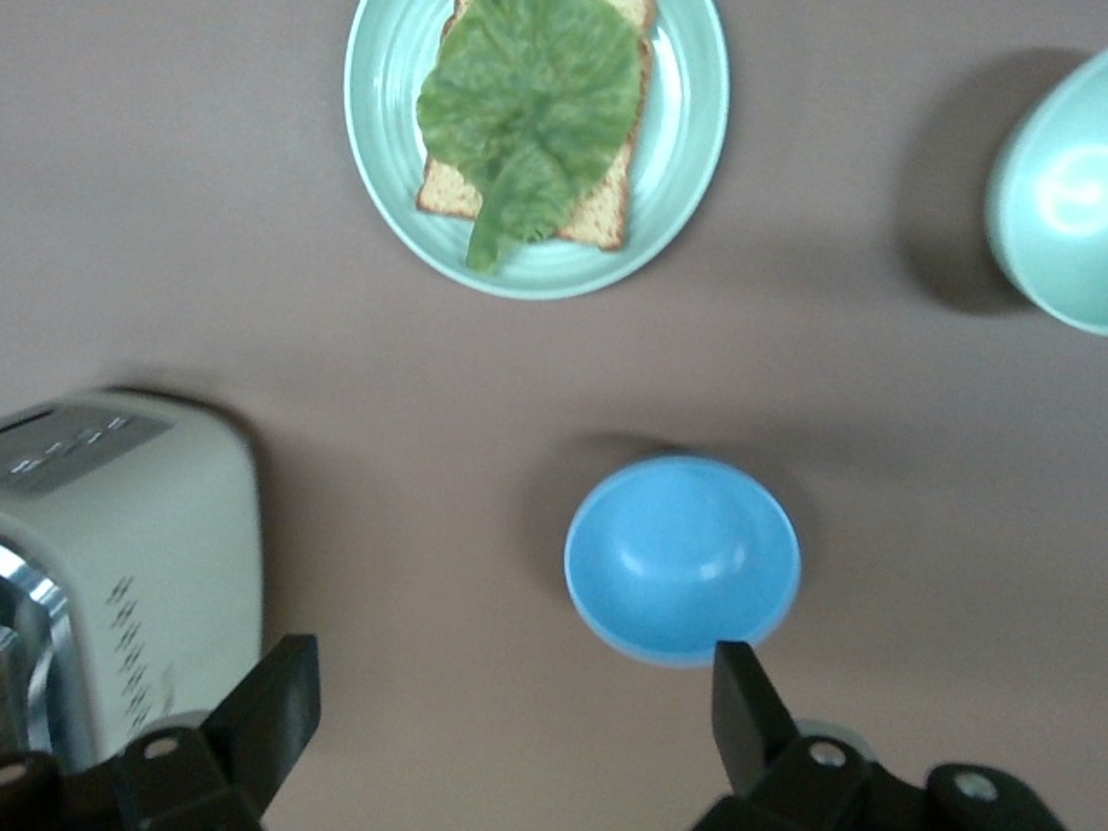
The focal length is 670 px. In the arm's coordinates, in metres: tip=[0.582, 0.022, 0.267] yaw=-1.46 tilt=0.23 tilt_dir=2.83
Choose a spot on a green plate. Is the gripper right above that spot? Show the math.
Green plate: pixel (393, 33)
Going straight down, the gripper lands at: (582, 397)
Error right in the image ≈ -0.097 m
Error up in the image ≈ 0.204 m
Image right, in the arm's axes = (cos(yaw), sin(yaw)) = (cos(-1.46), sin(-1.46)) = (0.111, -0.994)
Image up, in the arm's axes = (-sin(yaw), cos(yaw)) = (0.994, 0.111)
Move = error right × image right + error up × image up = -0.097 × (0.111, -0.994) + 0.204 × (0.994, 0.111) = (0.192, 0.119) m
Target = tip + move = (0.582, 0.022) + (0.192, 0.119) = (0.774, 0.141) m
Distance to move = √(0.192² + 0.119²) = 0.226 m
Lined up (within 0.02 m)? 0.226 ≥ 0.02, so no
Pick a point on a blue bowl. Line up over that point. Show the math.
Blue bowl: pixel (682, 553)
Going straight down, the gripper lands at: (582, 397)
Error right in the image ≈ 0.065 m
Error up in the image ≈ -0.104 m
Image right, in the arm's axes = (cos(yaw), sin(yaw)) = (cos(-1.46), sin(-1.46)) = (0.111, -0.994)
Image up, in the arm's axes = (-sin(yaw), cos(yaw)) = (0.994, 0.111)
Move = error right × image right + error up × image up = 0.065 × (0.111, -0.994) + (-0.104) × (0.994, 0.111) = (-0.096, -0.076) m
Target = tip + move = (0.582, 0.022) + (-0.096, -0.076) = (0.486, -0.054) m
Distance to move = √((-0.096)² + (-0.076)²) = 0.122 m
Lined up already (within 0.02 m)? 0.122 ≥ 0.02, so no
